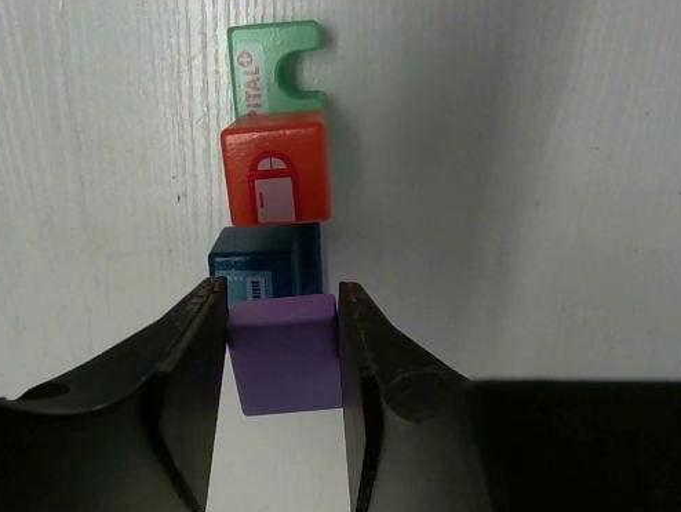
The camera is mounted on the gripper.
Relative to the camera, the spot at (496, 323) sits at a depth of 9 in.
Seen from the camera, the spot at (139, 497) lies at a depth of 3 in.
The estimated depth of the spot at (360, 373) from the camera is 4 in.
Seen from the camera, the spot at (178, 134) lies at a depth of 8 in.
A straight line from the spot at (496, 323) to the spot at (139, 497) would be 8 in long.
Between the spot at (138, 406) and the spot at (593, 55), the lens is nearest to the spot at (138, 406).
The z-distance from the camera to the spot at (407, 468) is 2 in.
